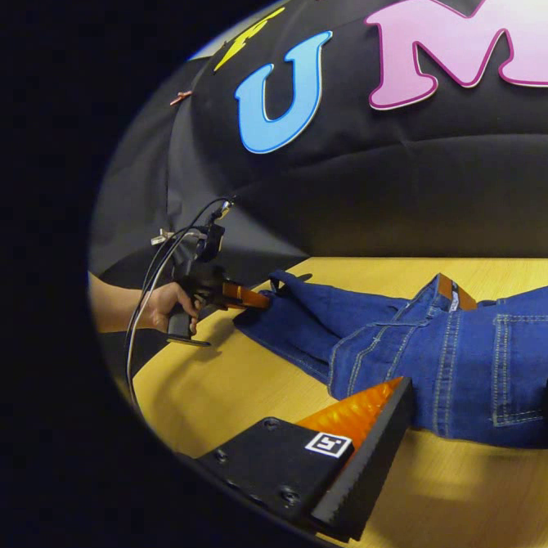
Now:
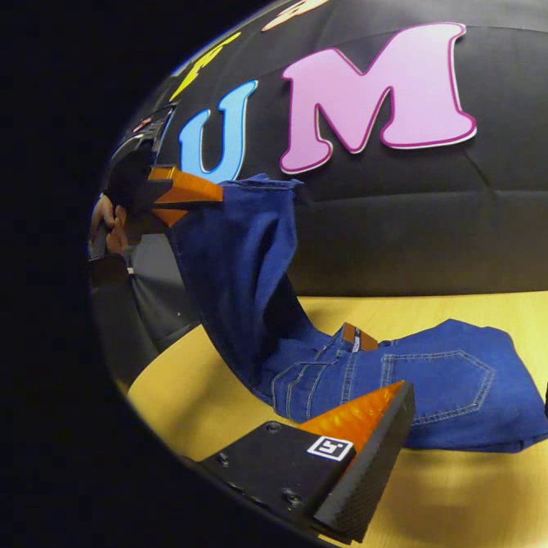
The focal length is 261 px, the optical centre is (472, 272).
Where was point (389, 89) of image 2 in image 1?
[503, 31]
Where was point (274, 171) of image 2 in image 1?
[359, 110]
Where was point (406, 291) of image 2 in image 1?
[513, 251]
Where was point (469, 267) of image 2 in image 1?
out of view
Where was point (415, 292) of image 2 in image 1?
[525, 252]
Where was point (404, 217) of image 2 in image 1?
[525, 162]
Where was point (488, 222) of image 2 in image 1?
out of view
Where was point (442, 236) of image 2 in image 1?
out of view
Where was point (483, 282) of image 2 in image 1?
out of view
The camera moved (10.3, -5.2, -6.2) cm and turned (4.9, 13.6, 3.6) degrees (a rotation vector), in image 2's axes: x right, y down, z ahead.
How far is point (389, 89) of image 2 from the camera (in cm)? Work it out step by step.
Match in image 1: (503, 31)
Lens distortion: too large to triangulate
Depth by eye ≈ 31.8 cm
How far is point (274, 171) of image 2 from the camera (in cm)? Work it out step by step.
Match in image 1: (359, 110)
Lens distortion: too large to triangulate
Depth by eye ≈ 37.6 cm
